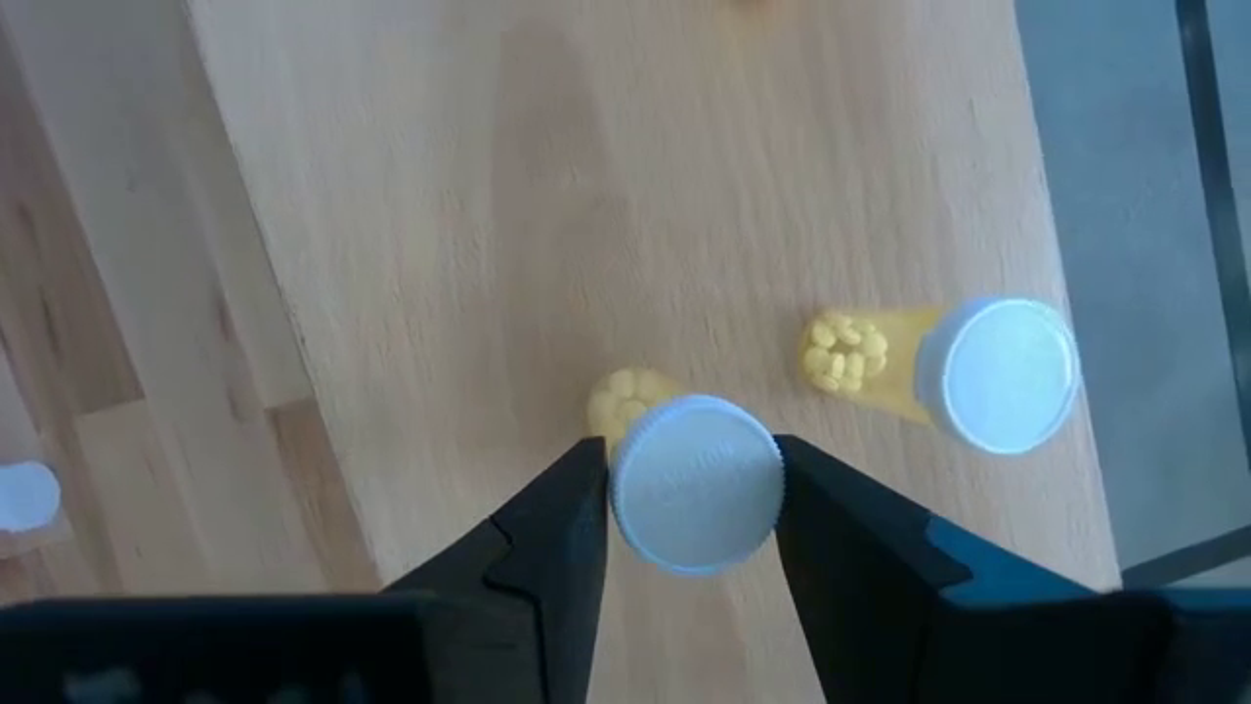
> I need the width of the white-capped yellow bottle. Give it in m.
Roughly 0.028 m.
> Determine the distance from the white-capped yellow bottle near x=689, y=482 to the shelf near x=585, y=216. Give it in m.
~0.079 m
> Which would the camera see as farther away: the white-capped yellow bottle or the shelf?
I think the shelf.
